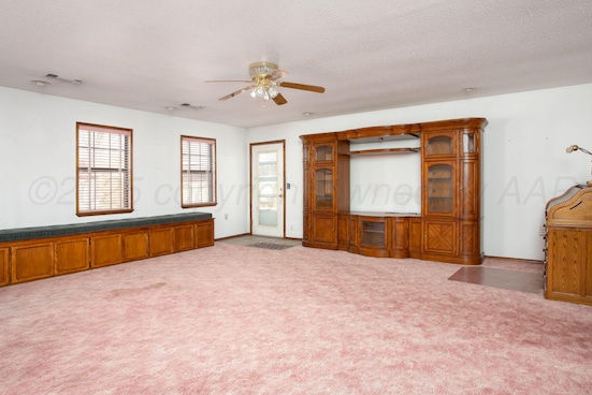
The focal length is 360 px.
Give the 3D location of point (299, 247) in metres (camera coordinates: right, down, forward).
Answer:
(0.07, 0.97, 7.07)

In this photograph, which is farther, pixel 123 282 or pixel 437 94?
pixel 437 94

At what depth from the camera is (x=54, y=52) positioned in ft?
12.1

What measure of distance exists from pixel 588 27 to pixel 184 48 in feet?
12.2

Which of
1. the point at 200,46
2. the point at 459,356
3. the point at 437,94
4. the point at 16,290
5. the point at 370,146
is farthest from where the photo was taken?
the point at 370,146

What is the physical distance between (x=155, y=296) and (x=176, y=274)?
1.00 m

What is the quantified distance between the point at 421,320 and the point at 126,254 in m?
4.59

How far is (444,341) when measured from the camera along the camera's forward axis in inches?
110

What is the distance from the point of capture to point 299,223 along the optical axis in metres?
7.99

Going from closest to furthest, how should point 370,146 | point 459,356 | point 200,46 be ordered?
point 459,356
point 200,46
point 370,146

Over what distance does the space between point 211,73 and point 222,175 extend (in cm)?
398

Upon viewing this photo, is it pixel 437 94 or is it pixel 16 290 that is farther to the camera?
pixel 437 94

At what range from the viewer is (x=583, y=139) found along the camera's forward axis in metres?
5.04

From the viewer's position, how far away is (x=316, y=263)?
5624mm

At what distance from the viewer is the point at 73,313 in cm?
352

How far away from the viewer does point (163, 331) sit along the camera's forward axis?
3.07 m

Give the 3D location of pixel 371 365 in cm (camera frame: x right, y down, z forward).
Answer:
(51, 113, 245)

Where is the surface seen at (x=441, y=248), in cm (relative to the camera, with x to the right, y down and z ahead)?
(225, 79, 559)

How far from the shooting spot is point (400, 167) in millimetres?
6538

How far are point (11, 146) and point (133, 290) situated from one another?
2802 mm

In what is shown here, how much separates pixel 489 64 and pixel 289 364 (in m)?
3.89

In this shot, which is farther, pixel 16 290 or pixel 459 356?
pixel 16 290

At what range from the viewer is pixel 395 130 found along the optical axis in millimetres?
5934
